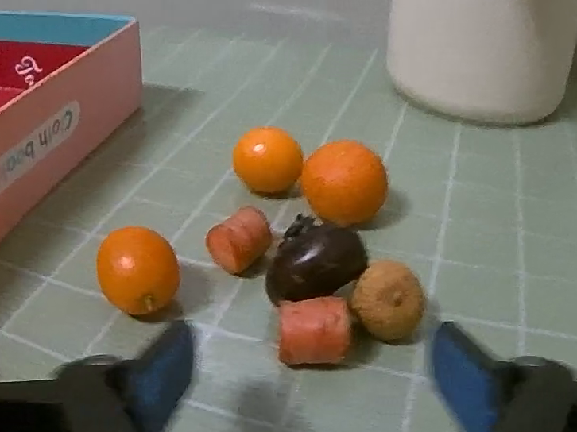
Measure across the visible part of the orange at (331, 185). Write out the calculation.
True size ≈ 3.8 cm
Endpoints: (302, 190), (386, 176)
Size in pixels = sqrt((386 - 302)^2 + (190 - 176)^2) = 85 px
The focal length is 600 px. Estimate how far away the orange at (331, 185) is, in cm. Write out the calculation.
Distance from the camera = focal length * true size / size in pixels = 600 * 3.8 / 85 = 26.8 cm
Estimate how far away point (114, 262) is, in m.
0.203
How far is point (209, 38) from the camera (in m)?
0.504
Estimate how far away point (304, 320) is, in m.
0.189
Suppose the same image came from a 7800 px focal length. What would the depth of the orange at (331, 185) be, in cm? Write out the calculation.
Distance from the camera = focal length * true size / size in pixels = 7800 * 3.8 / 85 = 348.7 cm
